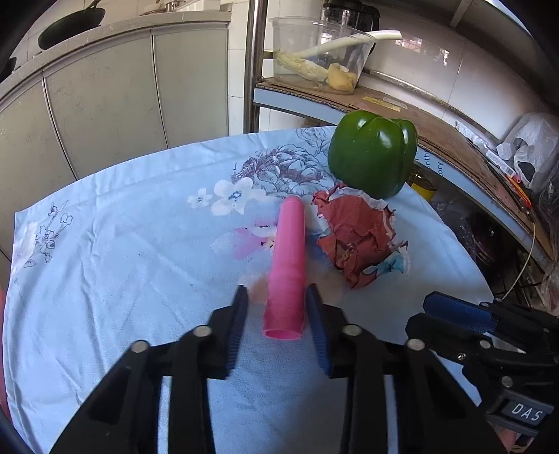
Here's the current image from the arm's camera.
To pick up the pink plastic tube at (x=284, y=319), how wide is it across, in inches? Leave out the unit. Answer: 0.8
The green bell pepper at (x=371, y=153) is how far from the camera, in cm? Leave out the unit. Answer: 16.7
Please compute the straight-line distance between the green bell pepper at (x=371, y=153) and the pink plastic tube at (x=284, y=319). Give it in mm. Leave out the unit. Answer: 152
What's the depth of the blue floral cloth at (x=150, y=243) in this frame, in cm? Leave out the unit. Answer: 15.1
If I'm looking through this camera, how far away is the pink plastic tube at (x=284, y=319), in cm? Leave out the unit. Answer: 10.9
